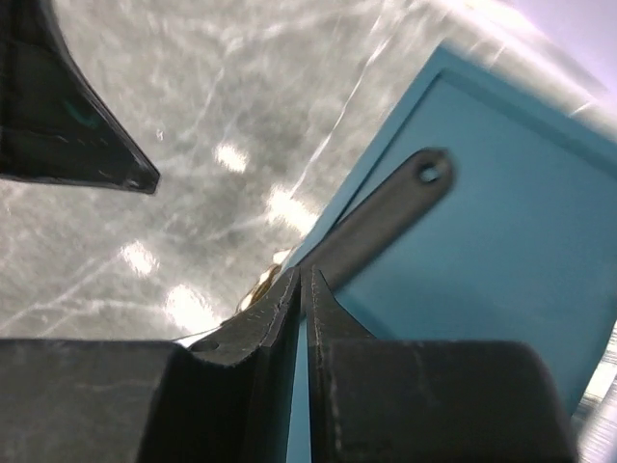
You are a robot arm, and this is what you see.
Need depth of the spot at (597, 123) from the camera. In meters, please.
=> Roughly 0.336 m.
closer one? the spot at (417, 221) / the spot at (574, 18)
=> The spot at (417, 221).
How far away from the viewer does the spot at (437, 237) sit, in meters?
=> Roughly 0.184 m.
